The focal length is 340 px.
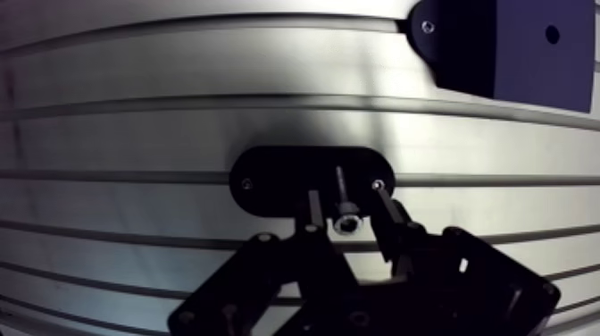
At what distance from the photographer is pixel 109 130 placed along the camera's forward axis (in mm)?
212

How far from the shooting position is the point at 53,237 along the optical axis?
0.789 ft

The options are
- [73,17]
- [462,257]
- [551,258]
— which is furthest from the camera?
[551,258]

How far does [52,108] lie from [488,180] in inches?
13.05

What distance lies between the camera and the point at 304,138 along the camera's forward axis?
21.2 cm

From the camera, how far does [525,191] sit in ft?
0.724

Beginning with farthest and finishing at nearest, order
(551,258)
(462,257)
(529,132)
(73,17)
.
(551,258), (529,132), (73,17), (462,257)

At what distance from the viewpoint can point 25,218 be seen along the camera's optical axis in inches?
9.28

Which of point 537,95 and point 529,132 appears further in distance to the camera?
point 529,132

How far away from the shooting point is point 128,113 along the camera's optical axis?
208 millimetres

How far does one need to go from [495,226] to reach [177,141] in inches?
9.58

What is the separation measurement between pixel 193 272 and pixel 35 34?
22.0cm

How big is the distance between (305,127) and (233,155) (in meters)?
0.049

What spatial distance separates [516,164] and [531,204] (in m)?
0.042

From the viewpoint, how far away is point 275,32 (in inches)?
7.58

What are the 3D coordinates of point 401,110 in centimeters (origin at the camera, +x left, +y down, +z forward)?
(-7.4, -3.9, 21.1)

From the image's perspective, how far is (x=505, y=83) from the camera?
131 millimetres

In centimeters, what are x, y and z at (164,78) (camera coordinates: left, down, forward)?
(7.7, -5.9, 20.1)

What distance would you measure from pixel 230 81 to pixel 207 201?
0.265 feet

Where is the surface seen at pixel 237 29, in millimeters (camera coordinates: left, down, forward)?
(30, -86, 192)

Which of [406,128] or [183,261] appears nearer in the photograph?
[406,128]

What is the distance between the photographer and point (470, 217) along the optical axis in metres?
0.227

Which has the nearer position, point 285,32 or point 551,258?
point 285,32
